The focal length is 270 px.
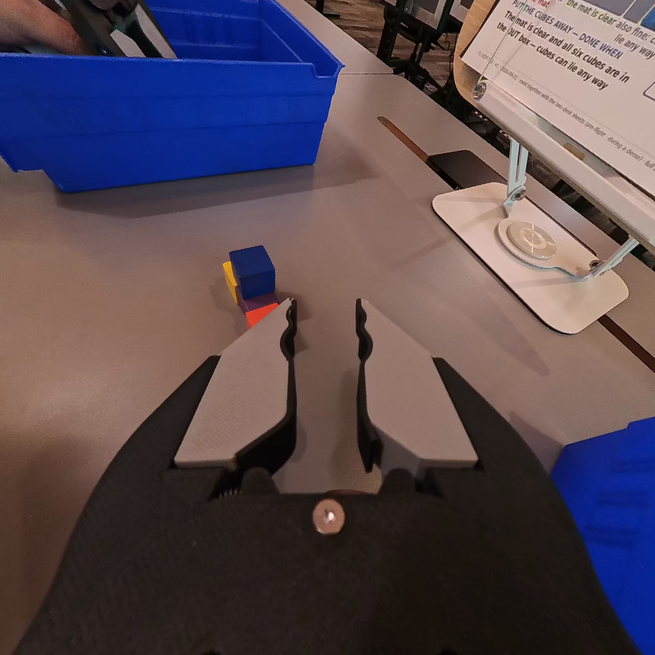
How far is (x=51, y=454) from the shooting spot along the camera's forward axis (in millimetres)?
158

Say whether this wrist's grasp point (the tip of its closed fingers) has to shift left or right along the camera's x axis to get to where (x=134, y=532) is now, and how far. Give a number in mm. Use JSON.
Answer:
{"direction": "left", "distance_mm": 35}

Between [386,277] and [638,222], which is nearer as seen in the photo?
[638,222]

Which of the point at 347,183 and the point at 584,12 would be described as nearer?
the point at 584,12

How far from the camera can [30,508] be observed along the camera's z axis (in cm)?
14.5

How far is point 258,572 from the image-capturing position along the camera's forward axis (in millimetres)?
43

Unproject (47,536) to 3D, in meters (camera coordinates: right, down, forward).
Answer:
(-0.144, 0.107, 0.141)

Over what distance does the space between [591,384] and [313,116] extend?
1.265 ft

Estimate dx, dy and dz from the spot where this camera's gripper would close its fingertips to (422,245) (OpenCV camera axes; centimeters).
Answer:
(10.9, -7.9, 16.1)

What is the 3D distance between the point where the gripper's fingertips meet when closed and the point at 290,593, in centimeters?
12.4

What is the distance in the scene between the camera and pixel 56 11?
0.222 m

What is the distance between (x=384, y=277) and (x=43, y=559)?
0.295 meters

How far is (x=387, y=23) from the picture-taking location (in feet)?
7.192

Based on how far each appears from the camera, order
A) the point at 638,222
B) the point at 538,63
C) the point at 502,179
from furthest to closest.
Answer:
the point at 502,179 > the point at 538,63 > the point at 638,222

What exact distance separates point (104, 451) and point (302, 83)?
13.42 inches

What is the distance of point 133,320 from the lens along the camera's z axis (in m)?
0.207

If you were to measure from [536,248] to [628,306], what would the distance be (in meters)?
0.126

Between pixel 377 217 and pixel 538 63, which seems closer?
pixel 538 63

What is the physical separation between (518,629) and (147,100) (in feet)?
1.104

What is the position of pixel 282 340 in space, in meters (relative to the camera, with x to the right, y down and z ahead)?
(-0.017, 0.005, 0.102)

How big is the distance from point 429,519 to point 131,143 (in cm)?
33.5

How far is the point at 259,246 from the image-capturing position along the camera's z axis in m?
0.200

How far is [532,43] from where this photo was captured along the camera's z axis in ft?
0.710

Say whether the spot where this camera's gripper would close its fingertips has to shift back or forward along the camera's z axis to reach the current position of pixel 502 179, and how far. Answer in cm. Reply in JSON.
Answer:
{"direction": "forward", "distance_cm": 27.5}

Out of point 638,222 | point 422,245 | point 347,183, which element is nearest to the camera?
point 638,222

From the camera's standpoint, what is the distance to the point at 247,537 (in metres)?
0.047

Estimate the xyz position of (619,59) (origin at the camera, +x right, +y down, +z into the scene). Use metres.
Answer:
(0.193, -0.178, 0.182)
